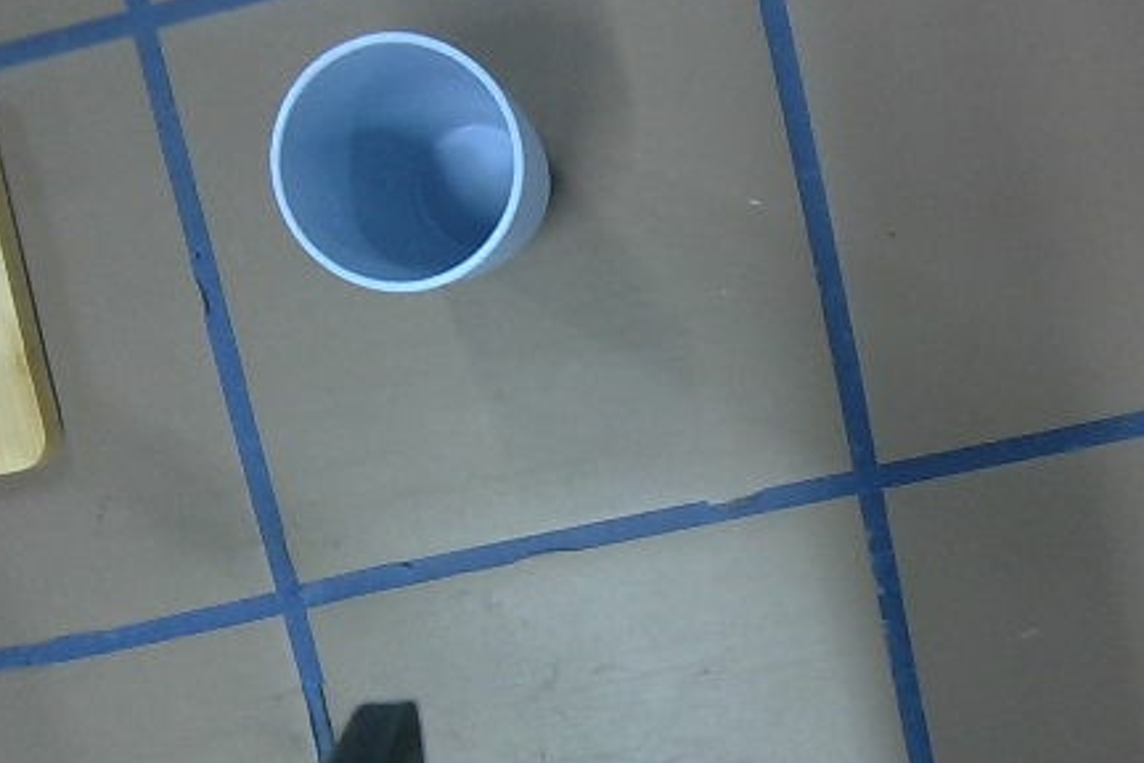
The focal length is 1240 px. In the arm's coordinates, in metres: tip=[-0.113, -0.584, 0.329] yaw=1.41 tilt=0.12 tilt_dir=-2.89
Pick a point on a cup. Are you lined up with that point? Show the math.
Cup: pixel (409, 170)
Where the gripper would land: (794, 442)
Gap right in the picture ≈ -0.145 m
Gap up in the picture ≈ 0.106 m
Picture right, in the arm's axes = (cos(yaw), sin(yaw)) = (cos(1.41), sin(1.41)) = (0.160, 0.987)
Picture up, in the arm's axes = (-sin(yaw), cos(yaw)) = (-0.987, 0.160)
Move = gap right × picture right + gap up × picture up = -0.145 × (0.160, 0.987) + 0.106 × (-0.987, 0.160) = (-0.128, -0.126) m
New position = tip + move = (-0.113, -0.584) + (-0.128, -0.126) = (-0.241, -0.710) m
Length of the move = √((-0.128)² + (-0.126)²) = 0.180 m
Lined up (within 0.02 m)? 0.180 ≥ 0.02, so no
